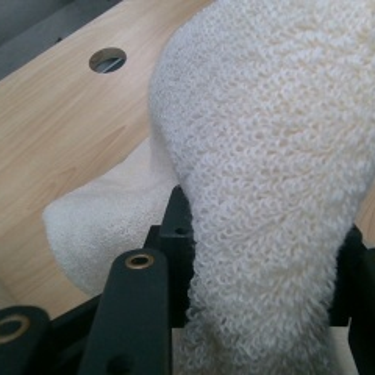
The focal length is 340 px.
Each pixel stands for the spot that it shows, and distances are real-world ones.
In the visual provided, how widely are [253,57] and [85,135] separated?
1.123 feet

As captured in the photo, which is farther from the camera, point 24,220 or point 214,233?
point 24,220

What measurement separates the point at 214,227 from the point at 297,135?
2.5cm

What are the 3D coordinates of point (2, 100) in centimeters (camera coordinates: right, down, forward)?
(-22.6, -10.7, 43.1)

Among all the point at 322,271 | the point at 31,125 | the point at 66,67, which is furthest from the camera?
the point at 66,67

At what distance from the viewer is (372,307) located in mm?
63

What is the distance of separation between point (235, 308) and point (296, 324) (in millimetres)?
13

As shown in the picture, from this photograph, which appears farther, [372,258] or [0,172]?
[0,172]

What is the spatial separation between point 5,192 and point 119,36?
0.257m

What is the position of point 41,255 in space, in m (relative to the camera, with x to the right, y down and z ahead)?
(-0.134, 0.062, 0.321)

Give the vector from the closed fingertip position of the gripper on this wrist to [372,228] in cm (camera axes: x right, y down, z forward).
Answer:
(15.1, 3.0, 18.4)

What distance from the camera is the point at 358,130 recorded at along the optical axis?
0.063 metres

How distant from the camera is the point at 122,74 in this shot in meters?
0.433

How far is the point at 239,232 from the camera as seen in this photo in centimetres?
6.9

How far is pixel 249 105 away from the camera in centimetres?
7.2

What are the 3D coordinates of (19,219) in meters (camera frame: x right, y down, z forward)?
(-0.164, 0.031, 0.343)

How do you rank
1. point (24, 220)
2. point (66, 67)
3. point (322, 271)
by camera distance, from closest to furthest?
point (322, 271) < point (24, 220) < point (66, 67)

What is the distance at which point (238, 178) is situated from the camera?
0.231 feet

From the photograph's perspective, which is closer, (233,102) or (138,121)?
(233,102)

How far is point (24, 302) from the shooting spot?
301 millimetres

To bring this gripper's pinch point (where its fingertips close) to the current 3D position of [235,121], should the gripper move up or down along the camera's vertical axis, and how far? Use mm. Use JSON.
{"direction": "up", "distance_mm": 22}

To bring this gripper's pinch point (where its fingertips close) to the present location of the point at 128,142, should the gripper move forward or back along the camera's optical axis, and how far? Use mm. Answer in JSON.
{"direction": "forward", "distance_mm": 264}

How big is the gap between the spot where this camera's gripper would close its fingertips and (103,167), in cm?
27.3

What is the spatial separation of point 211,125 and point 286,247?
0.032m

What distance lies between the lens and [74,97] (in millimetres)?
421

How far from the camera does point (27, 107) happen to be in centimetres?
42.1

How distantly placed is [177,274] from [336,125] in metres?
0.047
